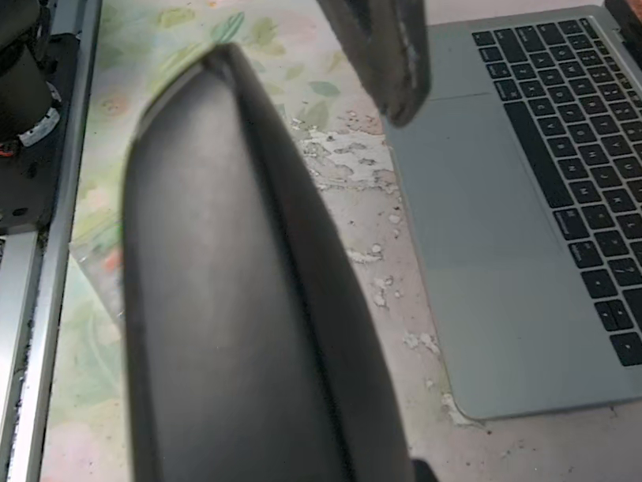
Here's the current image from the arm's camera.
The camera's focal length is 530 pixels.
Please tell me the depth of point (31, 291) as seen from the camera. Give it in m. Use a full sentence.
Answer: Relative to the camera, point (31, 291) sits at a depth of 0.350m.
Could you estimate how far point (77, 295) is from the camera in m? Use a full sentence.
Answer: Looking through the camera, point (77, 295) is about 0.348m away.
i need the depth for point (557, 385)
Give it in m. Use a full sentence.
Answer: Point (557, 385) has a depth from the camera of 0.304m.
Estimate the distance from the camera to point (95, 454). Give it in m. Use a full sentence.
Answer: The z-distance from the camera to point (95, 454) is 0.300m.
Tell me the distance between point (557, 385) and point (530, 204). Give it in m. Use a full sentence.
Answer: The distance separating point (557, 385) and point (530, 204) is roughly 0.113m.
